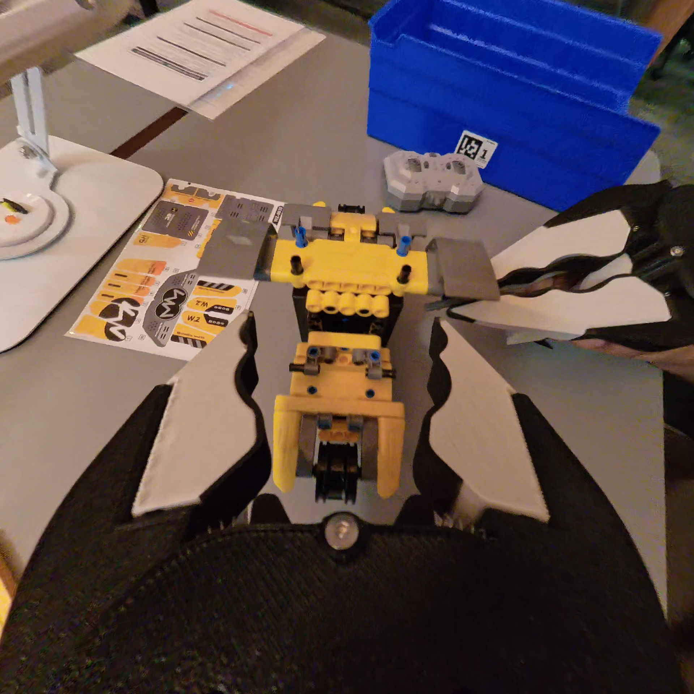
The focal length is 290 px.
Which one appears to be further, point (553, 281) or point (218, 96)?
point (218, 96)

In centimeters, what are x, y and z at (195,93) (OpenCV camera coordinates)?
(-19.3, -32.3, 37.1)

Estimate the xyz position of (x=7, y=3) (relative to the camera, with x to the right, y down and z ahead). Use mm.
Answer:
(-175, -177, 150)

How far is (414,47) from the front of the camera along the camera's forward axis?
276 millimetres

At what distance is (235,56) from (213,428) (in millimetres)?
568

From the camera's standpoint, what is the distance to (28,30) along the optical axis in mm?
155

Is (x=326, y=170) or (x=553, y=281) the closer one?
(x=553, y=281)

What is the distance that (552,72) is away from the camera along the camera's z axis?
38.5cm

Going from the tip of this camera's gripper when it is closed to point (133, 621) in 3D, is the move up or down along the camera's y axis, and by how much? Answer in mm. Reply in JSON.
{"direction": "down", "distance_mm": 54}

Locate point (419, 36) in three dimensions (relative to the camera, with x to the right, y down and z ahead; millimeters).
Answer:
(98, -421, 395)

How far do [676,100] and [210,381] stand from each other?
3553 millimetres

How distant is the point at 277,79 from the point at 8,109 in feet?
1.021

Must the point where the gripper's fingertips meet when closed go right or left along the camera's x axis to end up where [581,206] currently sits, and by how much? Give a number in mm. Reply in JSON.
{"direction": "right", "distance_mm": 129}

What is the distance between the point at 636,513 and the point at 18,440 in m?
0.445

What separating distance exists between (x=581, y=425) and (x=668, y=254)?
5.92 inches

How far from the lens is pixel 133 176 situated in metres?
0.301

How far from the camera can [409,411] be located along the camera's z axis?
9.21 inches

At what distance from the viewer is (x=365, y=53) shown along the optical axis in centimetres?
45.7

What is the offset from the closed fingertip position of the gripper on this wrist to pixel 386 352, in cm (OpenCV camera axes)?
(2.2, 1.8, 1.3)

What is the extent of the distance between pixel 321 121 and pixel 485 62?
24.8cm

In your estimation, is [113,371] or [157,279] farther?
[157,279]

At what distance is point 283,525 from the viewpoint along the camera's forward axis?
0.053m

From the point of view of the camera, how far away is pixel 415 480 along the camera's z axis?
0.079 m

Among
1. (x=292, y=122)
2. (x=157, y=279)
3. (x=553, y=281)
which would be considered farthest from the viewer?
(x=292, y=122)

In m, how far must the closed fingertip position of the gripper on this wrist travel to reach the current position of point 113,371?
0.195

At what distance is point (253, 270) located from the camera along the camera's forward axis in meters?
0.123

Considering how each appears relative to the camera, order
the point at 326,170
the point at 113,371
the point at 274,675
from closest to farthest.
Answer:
the point at 274,675
the point at 113,371
the point at 326,170
